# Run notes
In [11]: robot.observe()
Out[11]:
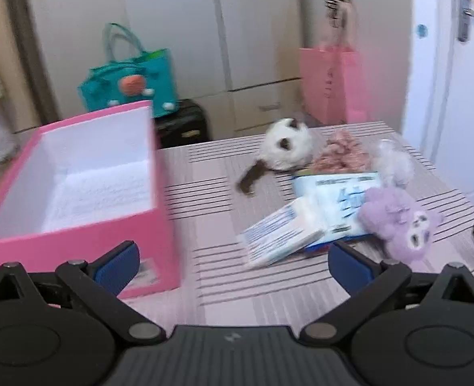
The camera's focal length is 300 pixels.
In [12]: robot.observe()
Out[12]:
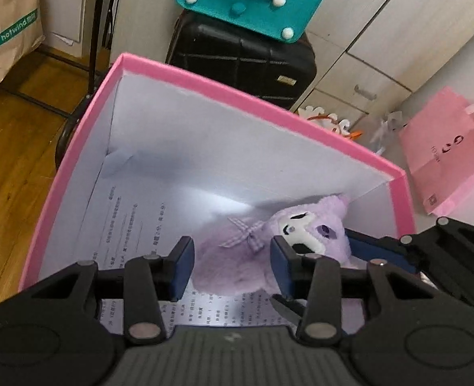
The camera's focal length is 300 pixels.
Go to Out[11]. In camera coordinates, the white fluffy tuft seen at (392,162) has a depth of 15.2 inches.
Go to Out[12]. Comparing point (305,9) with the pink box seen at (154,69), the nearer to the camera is the pink box seen at (154,69).
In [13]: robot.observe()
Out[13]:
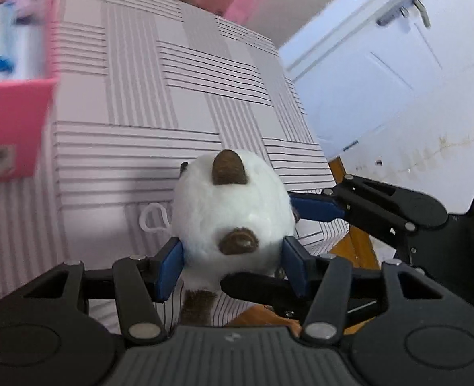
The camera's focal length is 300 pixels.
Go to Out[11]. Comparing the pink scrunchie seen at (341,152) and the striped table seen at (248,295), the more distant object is the pink scrunchie.
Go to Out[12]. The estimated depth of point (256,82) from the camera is 27.6 inches.
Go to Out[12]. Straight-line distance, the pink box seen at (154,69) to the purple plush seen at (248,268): 4.7 inches.
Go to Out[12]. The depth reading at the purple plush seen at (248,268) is 6.4 inches.
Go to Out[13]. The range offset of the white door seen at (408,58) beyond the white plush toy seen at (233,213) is 29.6 inches.
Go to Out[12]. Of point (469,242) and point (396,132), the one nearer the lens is point (469,242).
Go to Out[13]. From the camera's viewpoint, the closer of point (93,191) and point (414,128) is point (93,191).
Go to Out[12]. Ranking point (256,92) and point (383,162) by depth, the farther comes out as point (256,92).
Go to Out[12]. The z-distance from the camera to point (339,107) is 42.4 inches.
